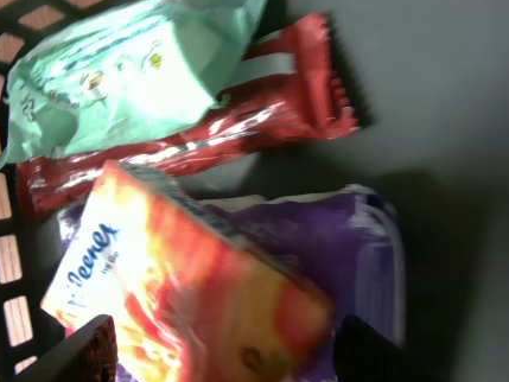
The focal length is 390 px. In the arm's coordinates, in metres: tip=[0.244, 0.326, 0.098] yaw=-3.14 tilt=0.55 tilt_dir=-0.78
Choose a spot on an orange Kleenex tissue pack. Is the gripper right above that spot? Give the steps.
Orange Kleenex tissue pack: at (223, 319)
Spot straight below the gripper: (221, 336)
Error right in the image ≈ 0.000 m
Error up in the image ≈ 0.003 m
Image right, in the arm's axes = (cos(yaw), sin(yaw)) = (cos(-3.14), sin(-3.14)) = (-1.000, -0.002)
Image up, in the arm's axes = (-sin(yaw), cos(yaw)) = (0.002, -1.000)
Move = error right * image right + error up * image up = 0.000 * (-1.000, -0.002) + 0.003 * (0.002, -1.000) = (0.000, -0.003) m
New position = tip + move = (0.244, 0.326) + (0.000, -0.003) = (0.244, 0.323) m
Length of the move = sqrt(0.000^2 + (-0.003)^2) = 0.003 m
Lined up (within 0.02 m)? 0.003 < 0.02, so yes
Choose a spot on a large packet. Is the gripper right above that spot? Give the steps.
Large packet: at (286, 99)
Spot straight below the gripper: (221, 336)
Error right in the image ≈ -0.001 m
Error up in the image ≈ 0.068 m
Image right, in the arm's axes = (cos(yaw), sin(yaw)) = (cos(-3.14), sin(-3.14)) = (-1.000, -0.002)
Image up, in the arm's axes = (-sin(yaw), cos(yaw)) = (0.002, -1.000)
Move = error right * image right + error up * image up = -0.001 * (-1.000, -0.002) + 0.068 * (0.002, -1.000) = (0.001, -0.068) m
New position = tip + move = (0.244, 0.326) + (0.001, -0.068) = (0.245, 0.258) m
Length of the move = sqrt(0.001^2 + (-0.068)^2) = 0.068 m
Lined up (within 0.02 m)? 0.068 >= 0.02, so no
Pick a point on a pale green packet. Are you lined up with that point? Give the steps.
Pale green packet: at (118, 82)
Spot straight below the gripper: (221, 336)
Error right in the image ≈ -0.060 m
Error up in the image ≈ 0.073 m
Image right, in the arm's axes = (cos(yaw), sin(yaw)) = (cos(-3.14), sin(-3.14)) = (-1.000, -0.002)
Image up, in the arm's axes = (-sin(yaw), cos(yaw)) = (0.002, -1.000)
Move = error right * image right + error up * image up = -0.060 * (-1.000, -0.002) + 0.073 * (0.002, -1.000) = (0.060, -0.073) m
New position = tip + move = (0.244, 0.326) + (0.060, -0.073) = (0.304, 0.253) m
Length of the move = sqrt(0.060^2 + (-0.073)^2) = 0.094 m
Lined up (within 0.02 m)? 0.094 >= 0.02, so no
